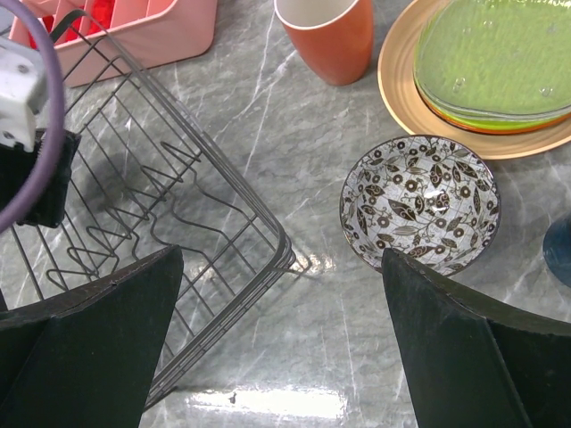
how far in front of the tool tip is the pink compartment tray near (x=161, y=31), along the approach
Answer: ~357 mm
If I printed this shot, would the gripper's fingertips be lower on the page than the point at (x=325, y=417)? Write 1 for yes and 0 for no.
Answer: 0
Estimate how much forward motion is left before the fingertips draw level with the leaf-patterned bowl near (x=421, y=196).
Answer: ~131 mm
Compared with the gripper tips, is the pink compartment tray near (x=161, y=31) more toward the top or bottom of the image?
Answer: top
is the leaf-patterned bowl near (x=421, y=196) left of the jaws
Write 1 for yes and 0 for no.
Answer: 0
